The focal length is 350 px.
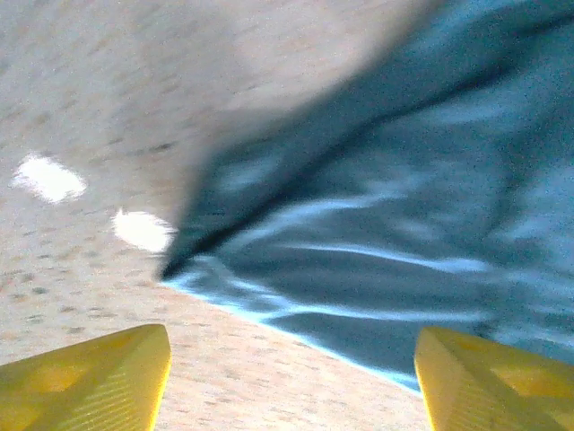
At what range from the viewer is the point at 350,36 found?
4.85 inches

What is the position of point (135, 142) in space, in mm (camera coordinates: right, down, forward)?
(-53, -25, 121)

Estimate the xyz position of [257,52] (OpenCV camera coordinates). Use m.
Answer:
(-0.010, -0.055, 0.118)

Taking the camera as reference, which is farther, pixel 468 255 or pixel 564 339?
pixel 564 339

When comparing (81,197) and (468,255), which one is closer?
(81,197)

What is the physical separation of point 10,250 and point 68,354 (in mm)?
78

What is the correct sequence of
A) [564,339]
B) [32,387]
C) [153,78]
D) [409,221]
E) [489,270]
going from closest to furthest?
1. [32,387]
2. [153,78]
3. [409,221]
4. [489,270]
5. [564,339]

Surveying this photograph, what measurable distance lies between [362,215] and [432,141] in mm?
43

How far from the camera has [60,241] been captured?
5.07 inches

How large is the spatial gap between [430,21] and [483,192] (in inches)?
3.22

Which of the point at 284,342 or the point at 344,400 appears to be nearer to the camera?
the point at 284,342

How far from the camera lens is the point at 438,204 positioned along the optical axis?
163mm

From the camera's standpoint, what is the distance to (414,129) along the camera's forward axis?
141 millimetres

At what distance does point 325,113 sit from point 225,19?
0.153 feet

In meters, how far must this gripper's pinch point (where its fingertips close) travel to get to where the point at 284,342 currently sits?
0.090

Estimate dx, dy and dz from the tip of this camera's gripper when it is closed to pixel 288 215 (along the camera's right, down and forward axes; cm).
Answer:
(-0.1, -3.4, 4.6)

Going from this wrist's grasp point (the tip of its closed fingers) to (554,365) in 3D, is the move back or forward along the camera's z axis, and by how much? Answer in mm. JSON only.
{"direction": "back", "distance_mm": 25}

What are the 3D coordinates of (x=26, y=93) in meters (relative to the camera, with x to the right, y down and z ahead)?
(-0.081, -0.038, 0.107)

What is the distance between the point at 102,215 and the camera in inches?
5.06

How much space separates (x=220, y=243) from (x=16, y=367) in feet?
0.257

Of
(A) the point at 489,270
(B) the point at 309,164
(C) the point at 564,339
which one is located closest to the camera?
(B) the point at 309,164

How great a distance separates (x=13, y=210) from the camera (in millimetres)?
120

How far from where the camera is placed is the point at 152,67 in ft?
0.369

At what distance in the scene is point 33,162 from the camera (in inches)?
4.57

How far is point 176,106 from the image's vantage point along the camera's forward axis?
11.9 centimetres

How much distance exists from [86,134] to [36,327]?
0.278 feet

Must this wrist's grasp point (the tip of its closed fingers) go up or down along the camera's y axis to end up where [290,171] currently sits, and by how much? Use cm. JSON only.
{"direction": "up", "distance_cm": 5.1}
